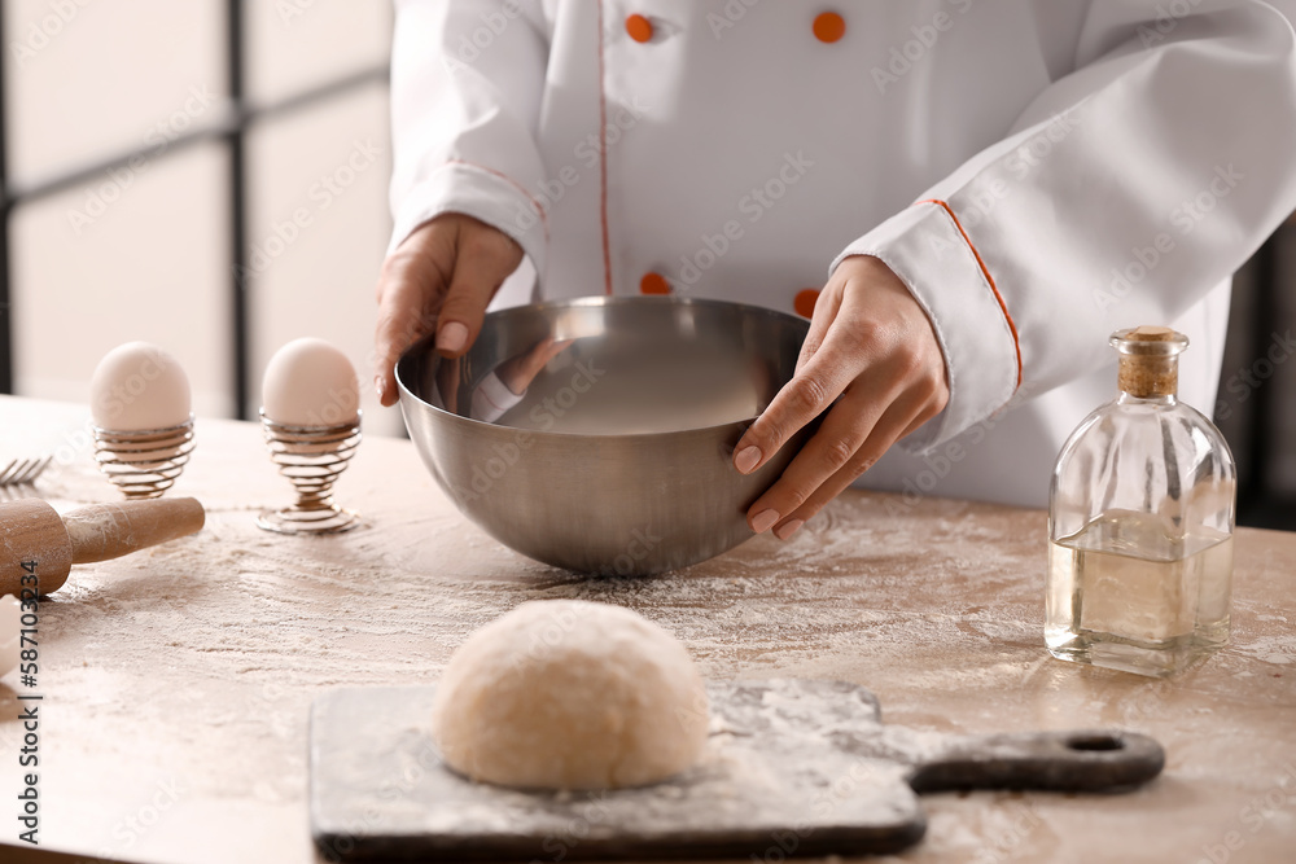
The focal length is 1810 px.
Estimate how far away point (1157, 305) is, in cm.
83.6
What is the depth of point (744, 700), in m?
0.65
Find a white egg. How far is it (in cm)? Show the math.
Pixel: (139, 389)
Opposite edges: (90, 389), (188, 390)
Size in the image = sqrt((188 - 90)^2 + (390 - 389)^2) = 98 px
Actual size: about 4.5 cm
Depth = focal length * actual size / size in the image = 1810 * 4.5 / 98 = 83.1 cm
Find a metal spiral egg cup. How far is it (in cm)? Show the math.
Pixel: (310, 476)
Opposite edges: (309, 533), (311, 428)
Size in the image = sqrt((311 - 309)^2 + (533 - 428)^2) = 105 px
Actual size: about 4.9 cm
Depth = focal length * actual size / size in the image = 1810 * 4.9 / 105 = 84.5 cm
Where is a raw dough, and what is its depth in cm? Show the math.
Pixel: (570, 701)
Opposite edges: (436, 701), (705, 698)
Size in the image = sqrt((705 - 436)^2 + (701 - 698)^2) = 269 px
Actual size: about 9.0 cm
Depth = focal length * actual size / size in the image = 1810 * 9.0 / 269 = 60.6 cm
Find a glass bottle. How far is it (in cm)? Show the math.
Pixel: (1141, 523)
Opposite edges: (1130, 671), (1154, 327)
Size in the image = sqrt((1154 - 1130)^2 + (671 - 327)^2) = 345 px
Actual size: about 13.0 cm
Depth = focal length * actual size / size in the image = 1810 * 13.0 / 345 = 68.2 cm
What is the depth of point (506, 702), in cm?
60.2
